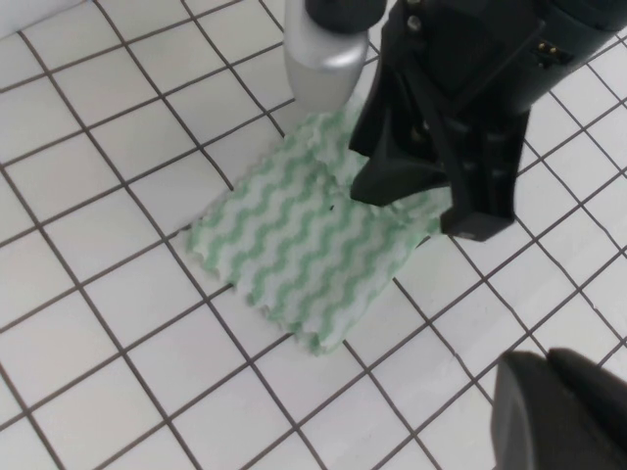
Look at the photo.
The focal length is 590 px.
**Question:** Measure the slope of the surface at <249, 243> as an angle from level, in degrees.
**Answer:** 2 degrees.

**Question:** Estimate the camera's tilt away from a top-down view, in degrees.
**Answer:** 27 degrees.

